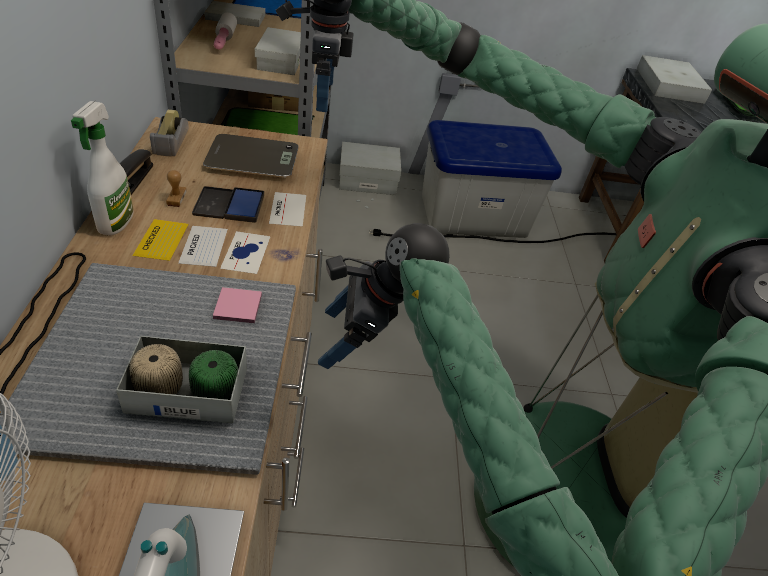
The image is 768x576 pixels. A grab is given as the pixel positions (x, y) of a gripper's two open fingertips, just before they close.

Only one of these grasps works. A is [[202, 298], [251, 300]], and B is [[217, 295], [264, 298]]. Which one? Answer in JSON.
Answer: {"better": "B", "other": "finger_hits_object"}

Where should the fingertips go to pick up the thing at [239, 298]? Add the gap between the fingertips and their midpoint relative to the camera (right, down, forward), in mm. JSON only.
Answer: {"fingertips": [[214, 303], [262, 309]], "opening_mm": 90, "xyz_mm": [-275, 35, 1092]}

